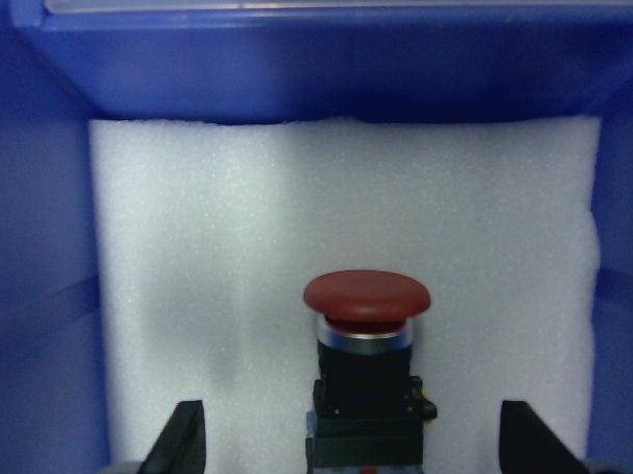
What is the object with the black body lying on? It is lying on a white, foam-like sheet.
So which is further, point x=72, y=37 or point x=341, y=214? Point x=341, y=214
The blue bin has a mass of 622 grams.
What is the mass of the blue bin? The blue bin's mass is 622 grams.
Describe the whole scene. The camera looks down into a blue plastic bin whose bottom is covered with a white, foam-like sheet. A red mushroom-head push button with a silver collar and a black body lies on it near the lower middle. Dark gripper fingers show at the bottom left and bottom right.
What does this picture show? A push-button switch with a red mushroom-shaped cap and a black body lies on white padding inside a blue bin.
